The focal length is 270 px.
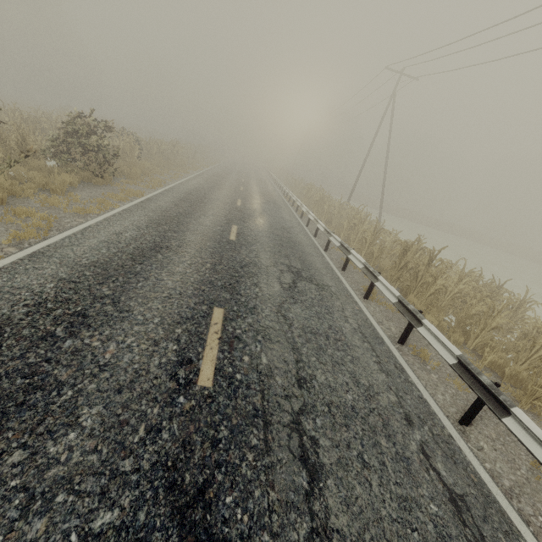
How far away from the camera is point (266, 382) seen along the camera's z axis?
142 inches

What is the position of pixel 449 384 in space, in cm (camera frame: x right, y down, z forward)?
(346, 221, 527)

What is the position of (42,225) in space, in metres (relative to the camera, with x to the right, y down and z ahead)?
(-5.29, -1.05, 6.28)

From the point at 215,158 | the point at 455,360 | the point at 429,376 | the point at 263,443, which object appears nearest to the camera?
the point at 263,443

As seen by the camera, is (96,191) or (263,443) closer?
(263,443)

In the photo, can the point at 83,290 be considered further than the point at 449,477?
Yes

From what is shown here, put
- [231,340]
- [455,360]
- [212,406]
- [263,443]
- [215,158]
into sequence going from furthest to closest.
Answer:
[215,158]
[455,360]
[231,340]
[212,406]
[263,443]

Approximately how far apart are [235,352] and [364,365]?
2.29m

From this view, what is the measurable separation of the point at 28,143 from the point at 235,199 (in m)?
8.71

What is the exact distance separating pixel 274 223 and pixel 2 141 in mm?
10306

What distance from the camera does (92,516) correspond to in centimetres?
197

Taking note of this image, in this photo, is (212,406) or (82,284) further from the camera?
(82,284)

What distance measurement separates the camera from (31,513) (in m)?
1.90

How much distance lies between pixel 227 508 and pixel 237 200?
46.8ft

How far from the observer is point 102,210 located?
8.26 meters

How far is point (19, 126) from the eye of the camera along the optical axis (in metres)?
11.0

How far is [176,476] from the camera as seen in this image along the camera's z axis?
2.34 metres

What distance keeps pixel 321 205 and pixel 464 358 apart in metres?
15.4

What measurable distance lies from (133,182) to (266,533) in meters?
13.9

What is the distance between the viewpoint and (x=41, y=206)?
7.39m
